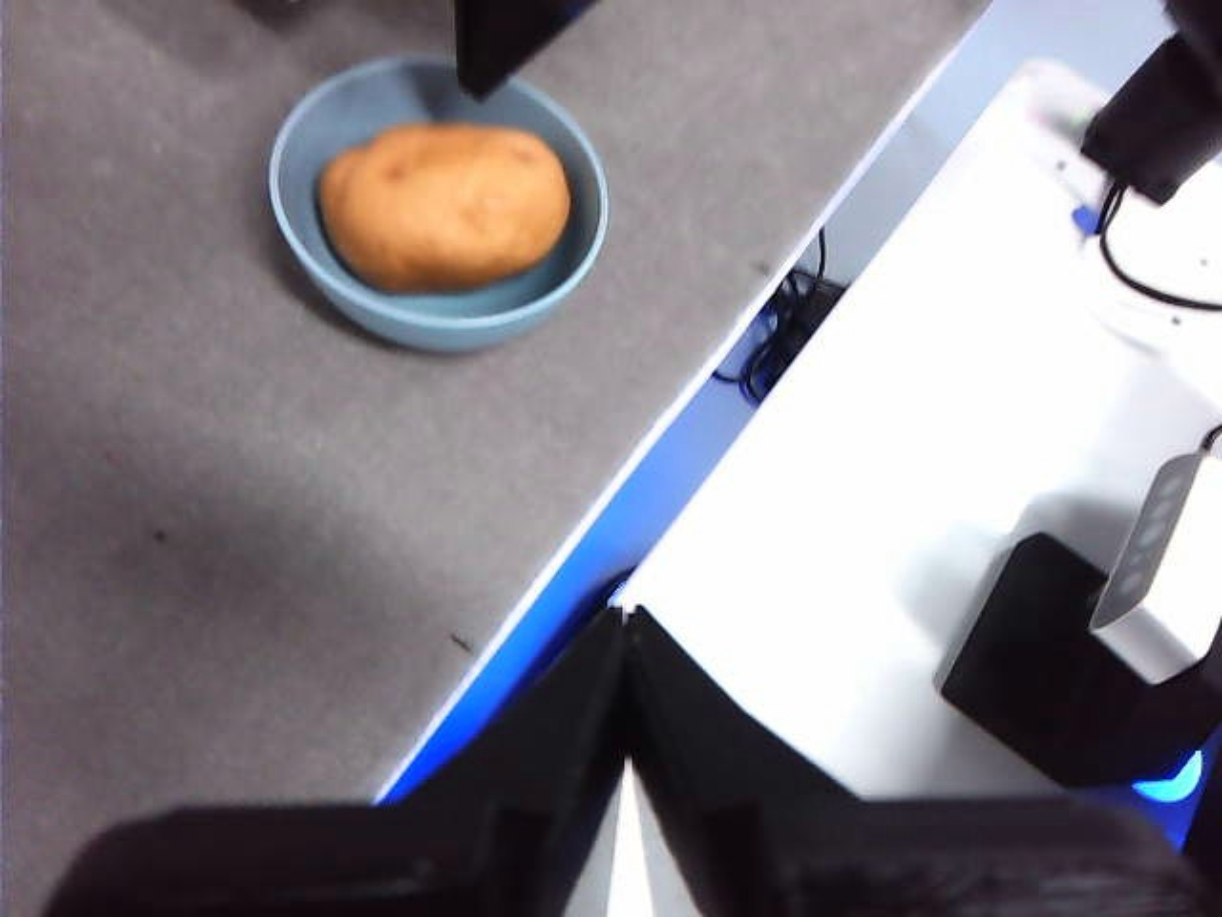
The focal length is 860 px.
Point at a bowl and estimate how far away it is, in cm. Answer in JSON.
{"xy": [371, 96], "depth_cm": 33.7}
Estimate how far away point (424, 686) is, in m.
0.301
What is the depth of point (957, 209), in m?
0.444
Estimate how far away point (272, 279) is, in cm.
34.9
